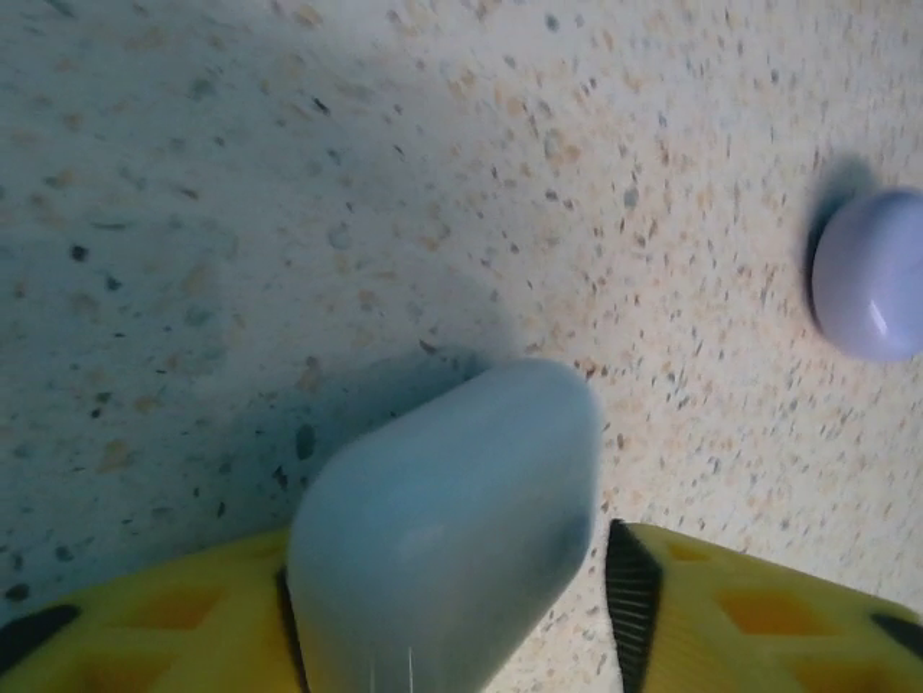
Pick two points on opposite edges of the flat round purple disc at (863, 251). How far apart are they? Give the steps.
True size ≈ 4.7 cm
Edges: (863, 189), (863, 358)
Apparent size = 358 - 189 = 169 px
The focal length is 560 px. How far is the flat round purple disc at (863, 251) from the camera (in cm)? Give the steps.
Distance from the camera = focal length × true size / apparent size = 560 × 4.7 / 169 = 15.6 cm
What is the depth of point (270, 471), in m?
0.089
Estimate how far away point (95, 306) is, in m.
0.076
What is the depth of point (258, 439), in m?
0.088
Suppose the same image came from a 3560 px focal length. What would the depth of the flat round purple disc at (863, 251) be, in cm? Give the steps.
Distance from the camera = focal length × true size / apparent size = 3560 × 4.7 / 169 = 99.0 cm
